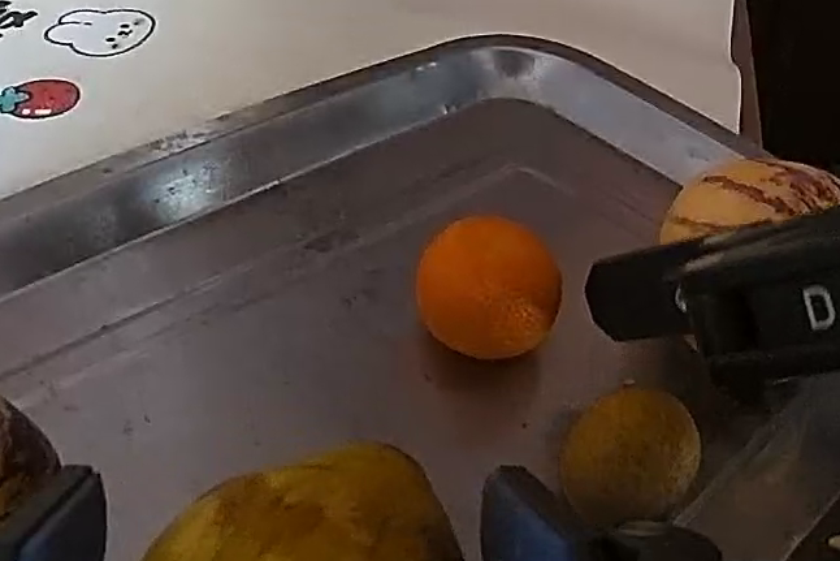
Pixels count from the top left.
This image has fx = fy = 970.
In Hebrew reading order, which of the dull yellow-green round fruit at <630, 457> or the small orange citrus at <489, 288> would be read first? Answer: the dull yellow-green round fruit
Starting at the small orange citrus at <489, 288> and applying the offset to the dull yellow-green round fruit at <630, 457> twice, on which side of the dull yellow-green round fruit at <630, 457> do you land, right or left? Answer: right
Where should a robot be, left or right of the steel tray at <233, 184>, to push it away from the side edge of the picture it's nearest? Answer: left
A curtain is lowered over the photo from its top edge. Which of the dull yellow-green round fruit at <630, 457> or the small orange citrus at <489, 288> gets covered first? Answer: the small orange citrus
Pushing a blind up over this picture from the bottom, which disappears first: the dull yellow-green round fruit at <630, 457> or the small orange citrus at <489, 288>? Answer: the dull yellow-green round fruit
